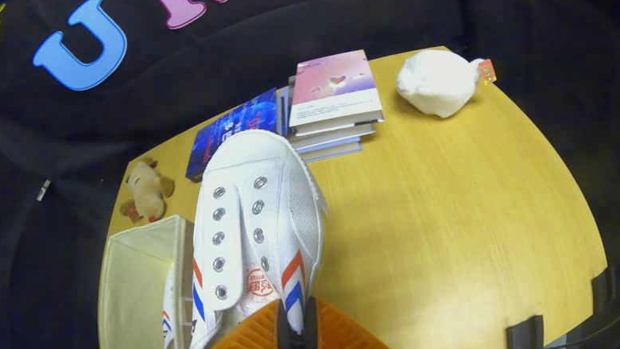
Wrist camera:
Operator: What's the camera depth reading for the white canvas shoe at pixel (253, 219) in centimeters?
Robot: 14.4cm
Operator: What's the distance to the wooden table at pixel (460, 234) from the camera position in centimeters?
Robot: 32.6cm
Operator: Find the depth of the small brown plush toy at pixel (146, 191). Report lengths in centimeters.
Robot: 57.6cm
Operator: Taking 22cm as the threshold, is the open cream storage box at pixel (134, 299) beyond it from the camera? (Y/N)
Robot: Y
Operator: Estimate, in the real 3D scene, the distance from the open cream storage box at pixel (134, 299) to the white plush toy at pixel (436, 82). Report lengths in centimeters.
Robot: 68.5cm
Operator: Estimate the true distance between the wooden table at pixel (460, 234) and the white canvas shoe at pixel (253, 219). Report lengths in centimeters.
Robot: 31.9cm
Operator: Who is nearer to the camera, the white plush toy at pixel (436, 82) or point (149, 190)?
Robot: the white plush toy at pixel (436, 82)
